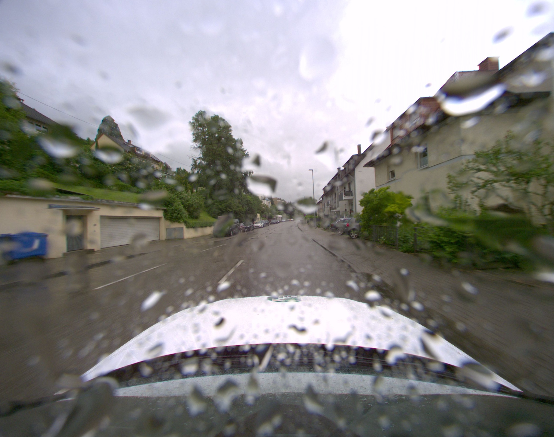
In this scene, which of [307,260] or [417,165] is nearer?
[307,260]

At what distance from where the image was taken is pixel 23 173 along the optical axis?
11.0 metres

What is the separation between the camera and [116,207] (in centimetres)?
1452

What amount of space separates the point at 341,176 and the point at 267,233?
1689cm

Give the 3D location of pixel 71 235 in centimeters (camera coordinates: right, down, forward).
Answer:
(-1178, 101, 1167)

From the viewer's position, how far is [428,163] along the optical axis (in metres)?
12.1

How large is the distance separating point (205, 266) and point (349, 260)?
5.19 m

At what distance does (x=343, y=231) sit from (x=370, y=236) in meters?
5.69

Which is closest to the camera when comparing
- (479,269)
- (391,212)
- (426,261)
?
(479,269)

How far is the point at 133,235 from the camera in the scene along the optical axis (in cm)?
1644

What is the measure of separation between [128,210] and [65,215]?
441 cm

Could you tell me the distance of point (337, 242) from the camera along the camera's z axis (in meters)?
13.7

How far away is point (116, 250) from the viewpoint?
14705 mm

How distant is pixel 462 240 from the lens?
550 centimetres

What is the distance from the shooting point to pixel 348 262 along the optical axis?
7217 millimetres

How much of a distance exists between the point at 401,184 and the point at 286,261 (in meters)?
11.8

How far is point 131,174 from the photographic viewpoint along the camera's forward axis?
113 ft

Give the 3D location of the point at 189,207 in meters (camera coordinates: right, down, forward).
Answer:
(-10.93, -1.10, 24.68)

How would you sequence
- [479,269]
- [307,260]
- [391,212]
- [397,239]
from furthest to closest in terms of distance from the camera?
1. [391,212]
2. [397,239]
3. [307,260]
4. [479,269]

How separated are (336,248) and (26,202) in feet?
49.5

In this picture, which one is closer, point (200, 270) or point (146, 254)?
point (200, 270)

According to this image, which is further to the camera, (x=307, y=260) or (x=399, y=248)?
(x=399, y=248)

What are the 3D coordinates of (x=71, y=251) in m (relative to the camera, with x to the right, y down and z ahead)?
(-12.00, 1.92, 11.90)
